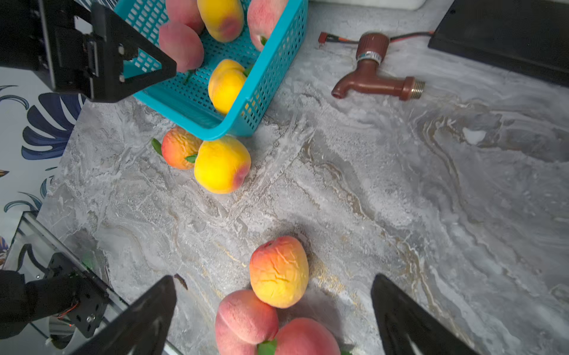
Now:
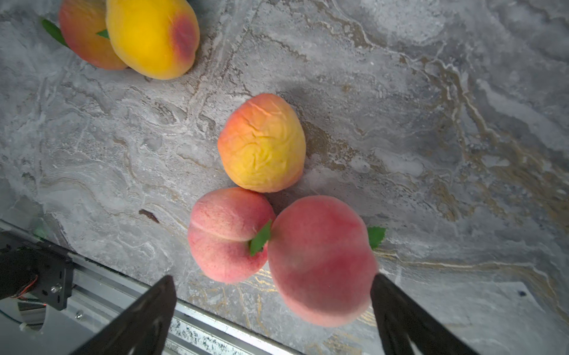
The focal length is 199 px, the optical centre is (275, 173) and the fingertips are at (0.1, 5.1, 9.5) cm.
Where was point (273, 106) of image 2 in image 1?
[290, 255]
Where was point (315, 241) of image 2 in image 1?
out of view
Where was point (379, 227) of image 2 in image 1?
[352, 353]
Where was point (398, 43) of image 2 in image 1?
[381, 220]
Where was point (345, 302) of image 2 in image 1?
out of view
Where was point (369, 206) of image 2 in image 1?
[348, 332]
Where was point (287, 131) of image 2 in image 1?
[297, 276]
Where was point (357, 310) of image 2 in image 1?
out of view
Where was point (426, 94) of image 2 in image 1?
[396, 263]
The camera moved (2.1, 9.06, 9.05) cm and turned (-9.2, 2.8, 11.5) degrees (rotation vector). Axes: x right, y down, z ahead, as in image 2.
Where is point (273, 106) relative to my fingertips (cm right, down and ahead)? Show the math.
In image 1: (290, 255)
Lens distortion: small, but non-square pixels can throw off triangulation
Depth ~ 14.4 cm
Right of the camera ~ -0.2 cm
Down from the camera ~ -4.6 cm
From the fingertips = (right, down, depth) - fingertips = (-0.2, -4.6, 14.4) - (0.1, 5.1, 9.5) = (-0.3, -9.7, 4.9) cm
Would closing now pinch that exact spot? no
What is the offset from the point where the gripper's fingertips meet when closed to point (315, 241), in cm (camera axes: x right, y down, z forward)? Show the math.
In image 1: out of view, so can't triangulate
Depth ~ 11.9 cm
Right of the camera ~ 2.4 cm
Down from the camera ~ 3.8 cm
From the fingertips = (right, down, depth) - fingertips = (2.4, 3.8, 11.9) - (0.1, 5.1, 9.5) = (2.3, -1.3, 2.4) cm
Would closing now pinch that exact spot? no
